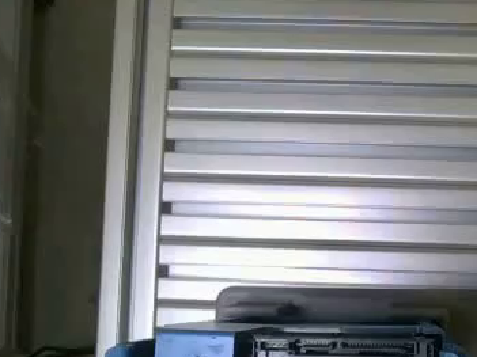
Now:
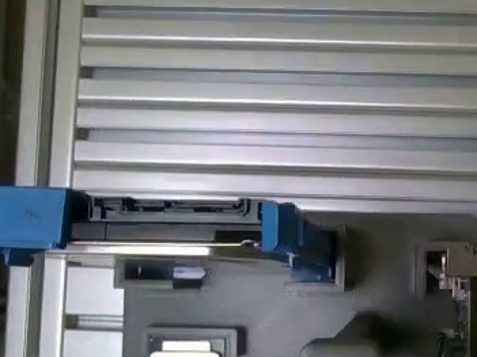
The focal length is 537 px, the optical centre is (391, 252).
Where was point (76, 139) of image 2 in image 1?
[162, 213]
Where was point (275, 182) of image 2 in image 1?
[360, 257]
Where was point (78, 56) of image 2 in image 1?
[163, 127]
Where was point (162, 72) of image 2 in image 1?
[247, 146]
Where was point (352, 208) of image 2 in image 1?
[441, 284]
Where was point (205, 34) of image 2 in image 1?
[291, 107]
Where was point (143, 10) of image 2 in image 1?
[227, 82]
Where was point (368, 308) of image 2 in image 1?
out of view
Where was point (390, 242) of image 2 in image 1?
out of view
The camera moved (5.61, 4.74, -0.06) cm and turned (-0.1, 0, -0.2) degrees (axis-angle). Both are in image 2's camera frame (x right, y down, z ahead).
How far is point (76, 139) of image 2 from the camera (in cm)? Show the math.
Same point in image 1: (162, 213)
Lens distortion: small
With the camera's turn undone = (162, 213) rotated by (0.1, 0, 0.2) degrees = (162, 211)
Parallax in x = 162 − 76 = 86 px
Pixels from centre = 162 − 391 = -229 px
Depth = (focal length × move right − pixels from centre × move ahead) / parallax = (537 × 5.61 − (-229) × (-0.06)) / 86 = (3012.57 − 13.74) / 86 = 2998.83 / 86 = 34.9 cm
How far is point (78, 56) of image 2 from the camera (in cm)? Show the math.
Same point in image 1: (163, 127)
Lens distortion: too large to triangulate
Depth by eye ≈ 34.5 cm
